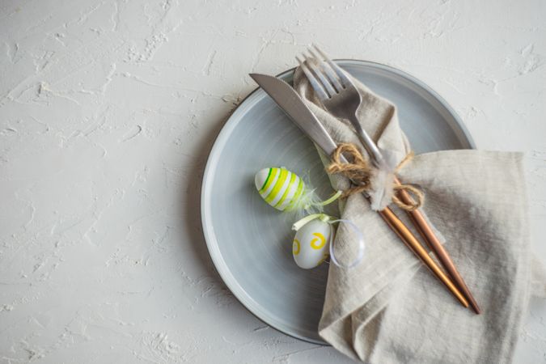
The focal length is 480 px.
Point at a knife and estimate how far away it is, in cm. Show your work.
Pixel: (329, 148)
Endpoints: (260, 74), (467, 306)
Size in the image = √((467 − 260)² + (306 − 74)²) = 311 px
Physical size ≈ 21.7 cm
Depth = focal length × physical size ÷ size in the image = 480 × 21.7 ÷ 311 = 33.5 cm
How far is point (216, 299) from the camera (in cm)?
38.6
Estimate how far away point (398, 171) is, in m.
0.327
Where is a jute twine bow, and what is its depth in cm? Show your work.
Pixel: (366, 174)
Endpoints: (332, 157), (424, 201)
Size in the image = √((424 − 332)² + (201 − 157)²) = 102 px
Physical size ≈ 7.0 cm
Depth = focal length × physical size ÷ size in the image = 480 × 7.0 ÷ 102 = 32.9 cm
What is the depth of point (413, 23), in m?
0.382
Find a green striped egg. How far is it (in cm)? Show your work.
Pixel: (279, 188)
Endpoints: (256, 175), (299, 198)
Size in the image = √((299 − 256)² + (198 − 175)²) = 49 px
Physical size ≈ 3.5 cm
Depth = focal length × physical size ÷ size in the image = 480 × 3.5 ÷ 49 = 34.3 cm
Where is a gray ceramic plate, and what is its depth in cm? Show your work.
Pixel: (264, 227)
Endpoints: (223, 278), (400, 72)
Size in the image = √((400 − 223)² + (278 − 72)²) = 272 px
Physical size ≈ 20.6 cm
Depth = focal length × physical size ÷ size in the image = 480 × 20.6 ÷ 272 = 36.4 cm
